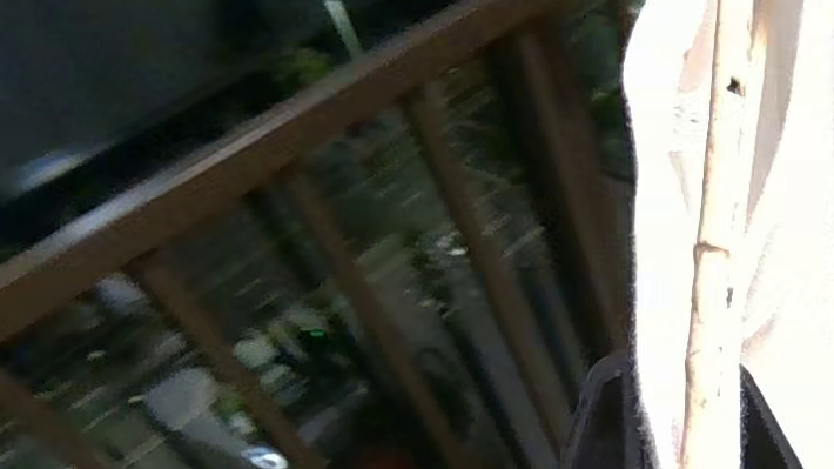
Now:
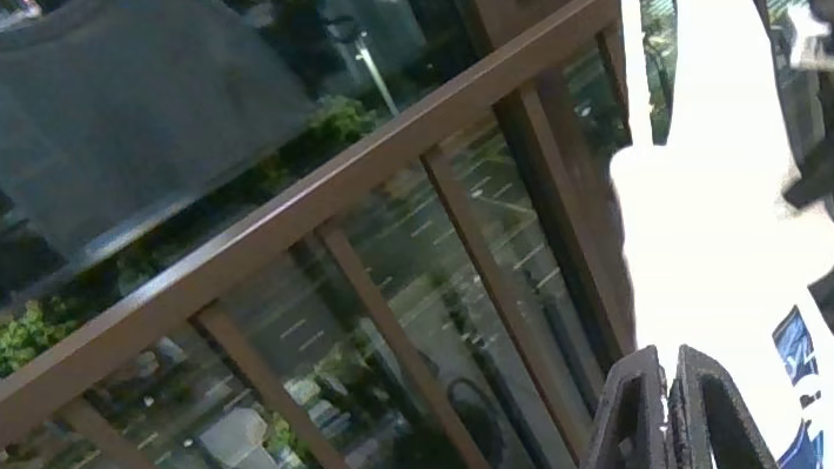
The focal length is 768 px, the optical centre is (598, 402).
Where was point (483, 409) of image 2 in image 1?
[451, 381]
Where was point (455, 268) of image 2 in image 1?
[430, 226]
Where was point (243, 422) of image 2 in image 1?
[192, 382]
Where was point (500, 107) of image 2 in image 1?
[493, 53]
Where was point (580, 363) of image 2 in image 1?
[562, 339]
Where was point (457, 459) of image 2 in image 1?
[425, 435]
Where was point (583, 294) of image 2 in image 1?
[569, 265]
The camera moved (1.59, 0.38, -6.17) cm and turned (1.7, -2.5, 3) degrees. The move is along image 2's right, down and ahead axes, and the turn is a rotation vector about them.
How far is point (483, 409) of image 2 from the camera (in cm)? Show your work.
In image 1: (451, 381)
Lens distortion: small
With the camera's turn undone = (451, 381) rotated by (-1.7, 2.5, -3) degrees = (485, 411)
Disparity in x = 485 − 483 = 2 px, too small to triangulate
Depth by eye ≈ 93.3 cm
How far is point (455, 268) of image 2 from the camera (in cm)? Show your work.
In image 1: (430, 226)
Lens distortion: small
With the camera's turn undone = (430, 226) rotated by (-1.7, 2.5, -3) degrees = (457, 259)
Disparity in y = 259 − 268 = -9 px, too small to triangulate
Depth by eye ≈ 84.3 cm
